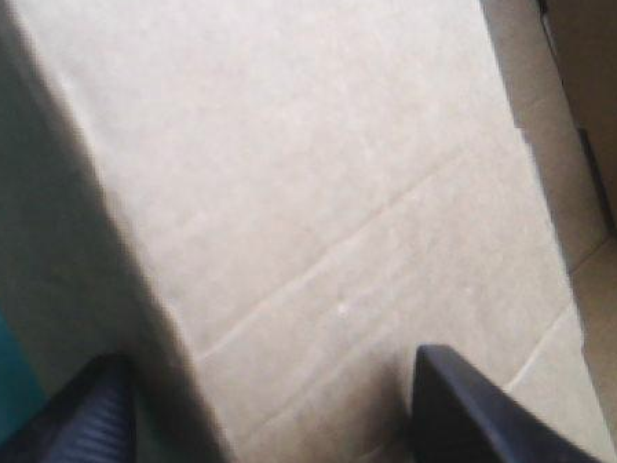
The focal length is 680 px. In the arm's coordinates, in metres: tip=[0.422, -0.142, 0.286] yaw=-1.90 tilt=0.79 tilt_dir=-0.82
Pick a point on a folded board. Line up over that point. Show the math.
Folded board: pixel (284, 200)
Where the gripper would land: (275, 398)
Offset right in the image ≈ -0.003 m
Offset up in the image ≈ 0.032 m
Image right, in the arm's axes = (cos(yaw), sin(yaw)) = (cos(-1.90), sin(-1.90)) = (-0.323, -0.946)
Image up, in the arm's axes = (-sin(yaw), cos(yaw)) = (0.946, -0.323)
Move = offset right × image right + offset up × image up = -0.003 × (-0.323, -0.946) + 0.032 × (0.946, -0.323) = (0.031, -0.007) m
Target = tip + move = (0.422, -0.142) + (0.031, -0.007) = (0.453, -0.149) m
Length of the move = √(0.031² + (-0.007)²) = 0.032 m
Lined up before moving (within 0.02 m)? 0.032 ≥ 0.02, so no
